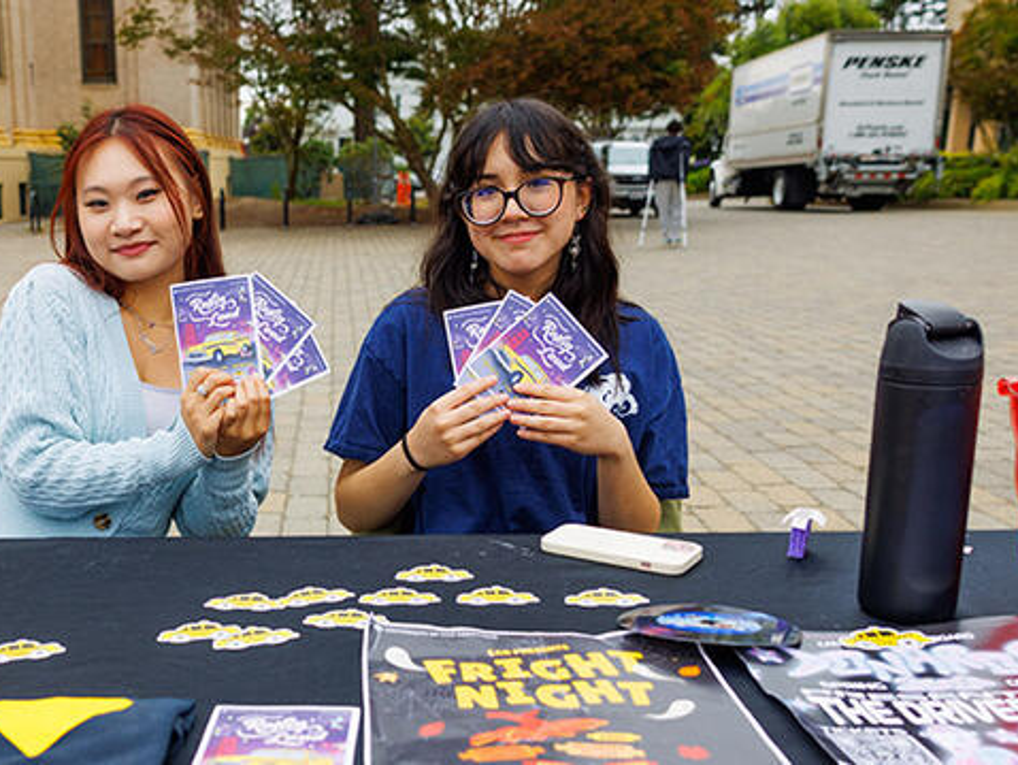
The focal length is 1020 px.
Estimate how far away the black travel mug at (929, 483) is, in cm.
122.4
